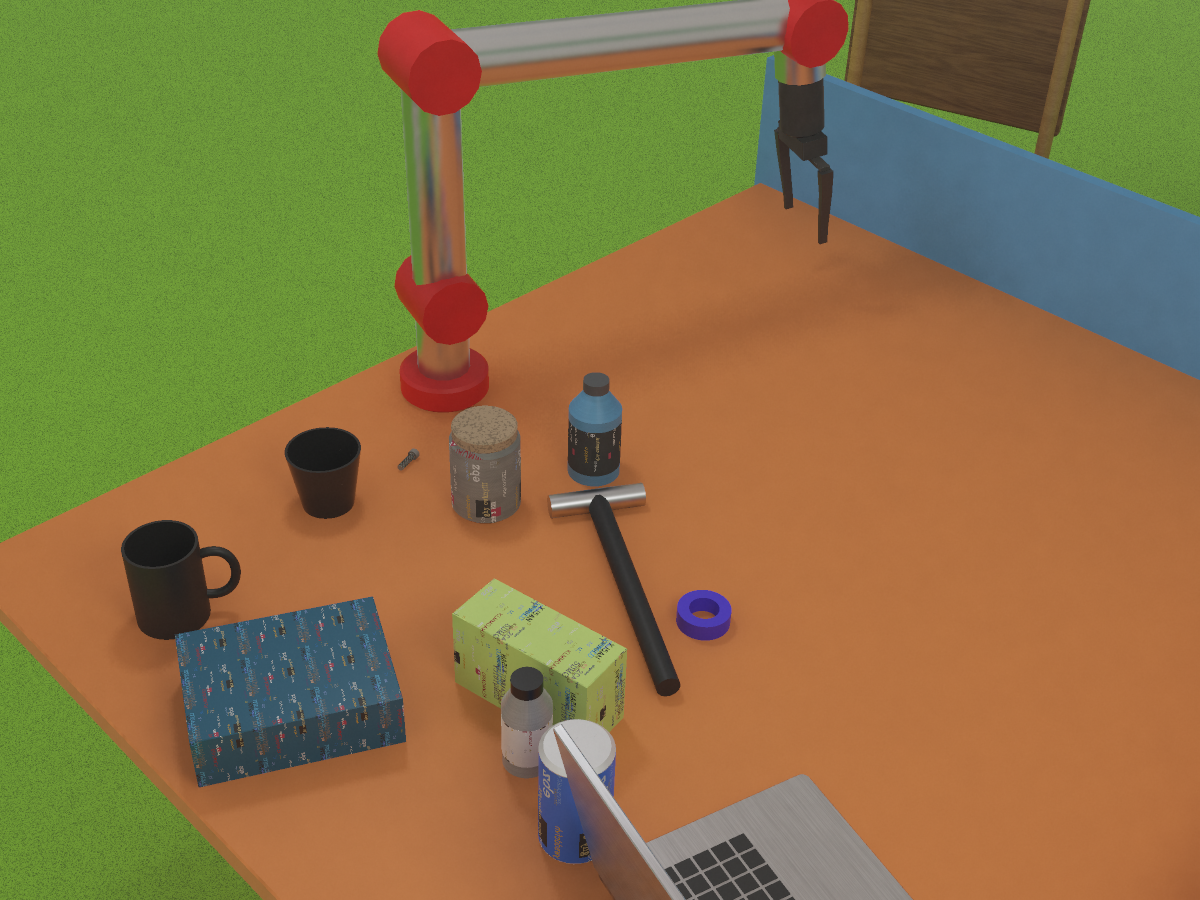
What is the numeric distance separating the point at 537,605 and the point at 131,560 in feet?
1.394

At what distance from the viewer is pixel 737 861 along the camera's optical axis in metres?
1.294

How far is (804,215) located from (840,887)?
4.105 feet

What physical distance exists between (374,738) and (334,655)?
8.9 cm

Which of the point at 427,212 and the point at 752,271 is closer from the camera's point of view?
the point at 427,212

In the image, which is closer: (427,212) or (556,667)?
(556,667)

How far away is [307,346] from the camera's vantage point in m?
3.095

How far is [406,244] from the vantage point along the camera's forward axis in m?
3.450

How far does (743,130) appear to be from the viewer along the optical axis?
3.995m

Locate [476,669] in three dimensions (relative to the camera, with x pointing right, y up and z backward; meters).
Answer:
(-0.120, -0.214, -1.438)

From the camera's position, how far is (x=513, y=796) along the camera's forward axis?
136.1 cm

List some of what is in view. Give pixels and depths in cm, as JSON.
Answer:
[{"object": "box", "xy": [542, 644], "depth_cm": 138.5}, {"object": "hammer", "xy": [623, 569], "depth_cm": 157.8}]

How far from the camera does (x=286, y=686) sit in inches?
54.33

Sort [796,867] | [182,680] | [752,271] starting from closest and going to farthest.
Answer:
[796,867]
[182,680]
[752,271]

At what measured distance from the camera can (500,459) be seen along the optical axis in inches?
63.55

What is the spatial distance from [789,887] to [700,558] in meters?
0.444

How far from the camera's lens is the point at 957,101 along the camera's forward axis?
278.2 cm

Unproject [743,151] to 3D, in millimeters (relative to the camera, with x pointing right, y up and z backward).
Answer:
(379, 788, -3892)
